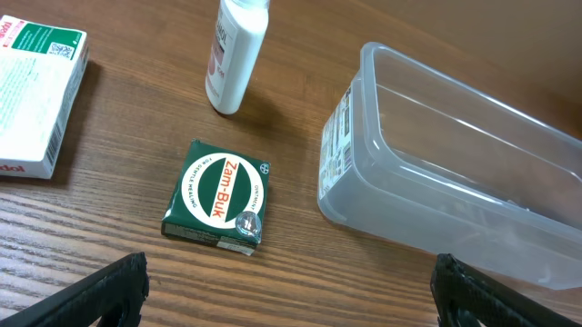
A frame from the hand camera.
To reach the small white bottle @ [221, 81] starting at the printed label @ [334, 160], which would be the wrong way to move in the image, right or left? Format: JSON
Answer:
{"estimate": "right"}
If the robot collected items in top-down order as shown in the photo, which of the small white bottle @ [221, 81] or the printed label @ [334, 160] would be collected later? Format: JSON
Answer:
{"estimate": "the printed label"}
